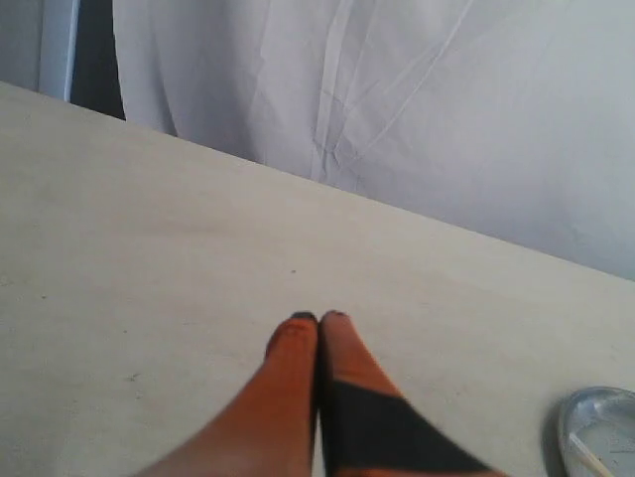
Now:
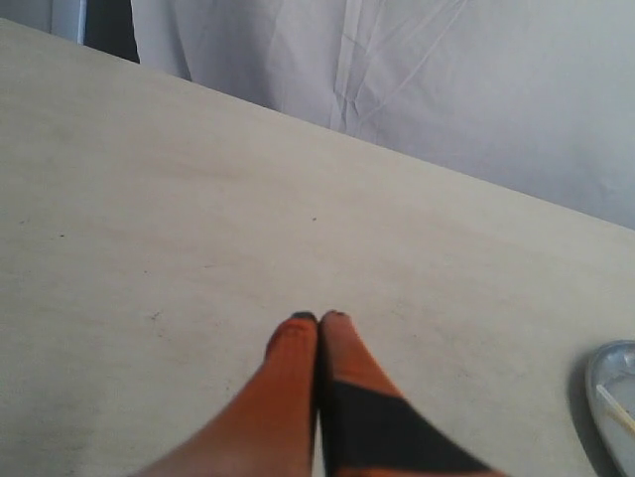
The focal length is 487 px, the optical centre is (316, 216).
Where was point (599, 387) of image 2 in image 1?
[572, 435]
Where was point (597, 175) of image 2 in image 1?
[569, 220]
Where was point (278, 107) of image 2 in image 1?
[260, 160]
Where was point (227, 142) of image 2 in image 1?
[209, 196]
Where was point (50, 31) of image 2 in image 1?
[38, 88]
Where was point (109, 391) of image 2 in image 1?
[86, 455]
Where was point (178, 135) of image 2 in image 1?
[160, 191]
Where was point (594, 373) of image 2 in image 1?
[567, 421]
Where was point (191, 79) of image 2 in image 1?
[177, 134]
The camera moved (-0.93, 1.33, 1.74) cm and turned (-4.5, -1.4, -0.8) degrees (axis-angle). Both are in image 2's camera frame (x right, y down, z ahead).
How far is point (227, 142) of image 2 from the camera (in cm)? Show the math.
In image 1: (209, 196)
Lens distortion: small
Without the rotation = (209, 196) rotated by (4.5, 1.4, 0.8) degrees = (221, 156)
Shift in y = 156 - 142 = 14 px
Pixels from centre = 156 - 216 = -60 px
Depth = (focal length * move down - pixels from centre * move ahead) / shift = (487 * 1.33 - (-60) * 1.74) / 14 = (647.71 - (-104.4)) / 14 = 752.11 / 14 = 53.7 cm
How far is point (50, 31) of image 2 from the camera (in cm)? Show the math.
In image 1: (38, 88)
Lens distortion: small
Without the rotation = (38, 88) rotated by (4.5, 1.4, 0.8) degrees = (49, 44)
Shift in y = 44 - 31 = 13 px
Pixels from centre = 44 - 216 = -172 px
Depth = (focal length * move down - pixels from centre * move ahead) / shift = (487 * 1.33 - (-172) * 1.74) / 13 = (647.71 - (-299.28)) / 13 = 946.99 / 13 = 72.8 cm
